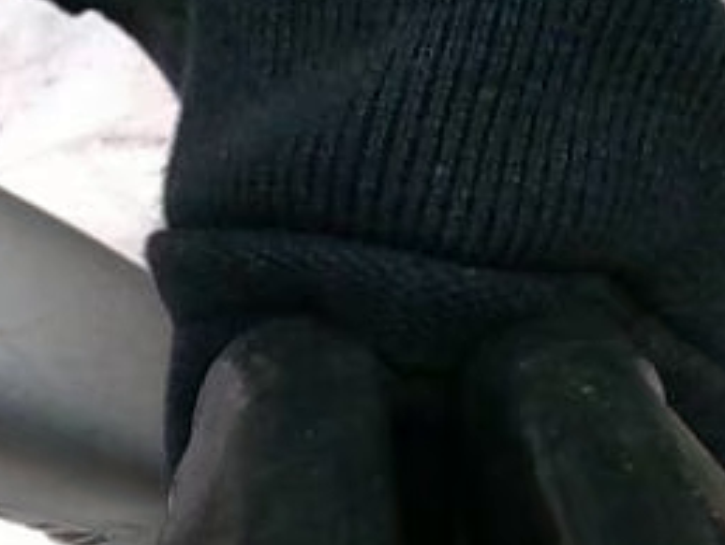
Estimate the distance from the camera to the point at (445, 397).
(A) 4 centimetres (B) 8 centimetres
(B) 8 centimetres
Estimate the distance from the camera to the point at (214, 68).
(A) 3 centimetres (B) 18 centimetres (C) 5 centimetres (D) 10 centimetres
(D) 10 centimetres
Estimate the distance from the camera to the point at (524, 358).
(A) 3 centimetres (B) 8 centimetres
(B) 8 centimetres
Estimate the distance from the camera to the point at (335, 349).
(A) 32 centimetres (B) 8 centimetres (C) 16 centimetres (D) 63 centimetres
(B) 8 centimetres
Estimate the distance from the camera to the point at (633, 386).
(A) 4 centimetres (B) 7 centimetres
(B) 7 centimetres
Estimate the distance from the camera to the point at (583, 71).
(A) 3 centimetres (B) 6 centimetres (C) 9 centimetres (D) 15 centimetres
(C) 9 centimetres
